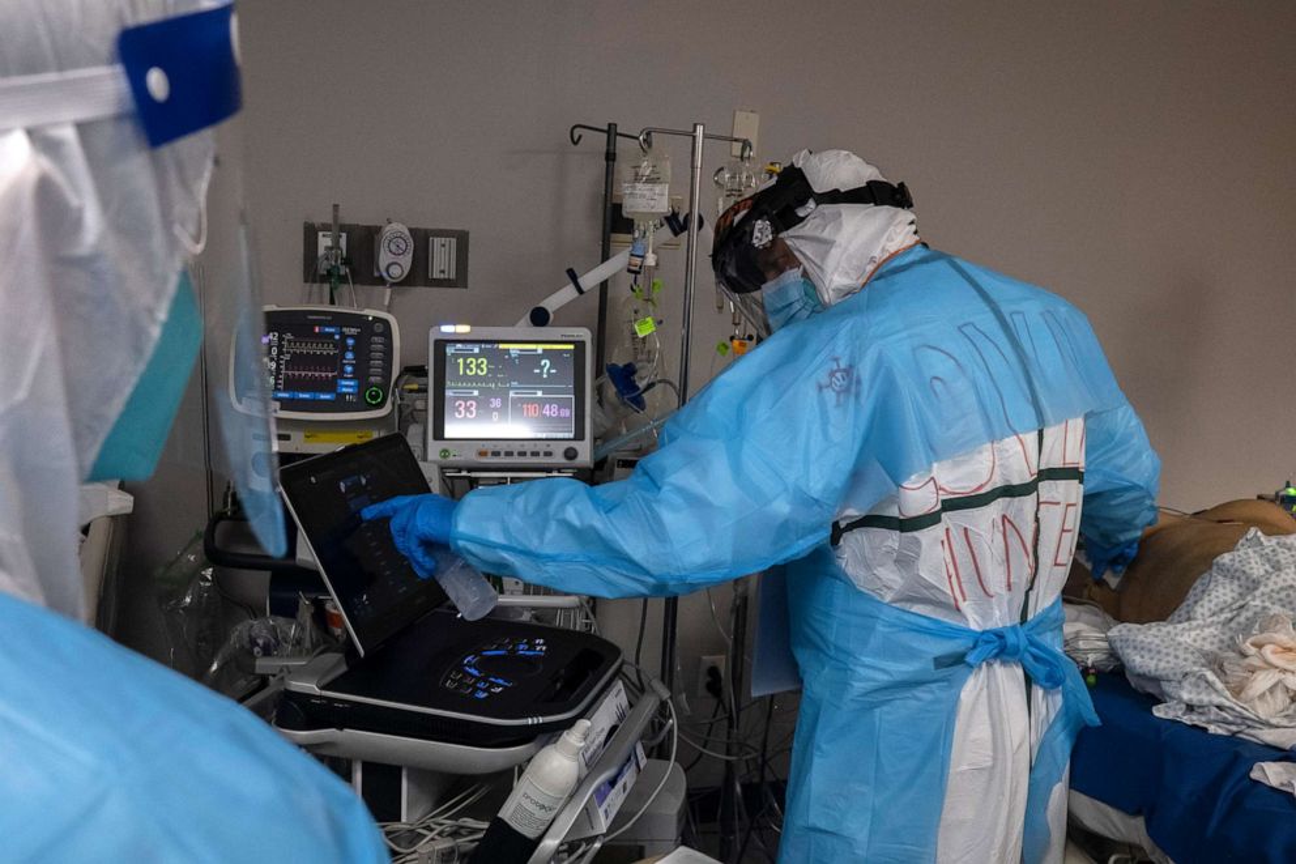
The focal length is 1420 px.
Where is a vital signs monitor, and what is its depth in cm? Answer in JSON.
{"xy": [510, 396], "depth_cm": 276.0}
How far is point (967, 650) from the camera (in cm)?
204.1
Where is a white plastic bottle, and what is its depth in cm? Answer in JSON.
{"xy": [534, 800], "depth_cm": 178.2}
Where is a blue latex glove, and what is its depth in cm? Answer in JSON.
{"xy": [416, 526], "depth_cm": 197.1}
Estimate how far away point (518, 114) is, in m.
3.241
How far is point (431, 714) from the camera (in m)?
1.855
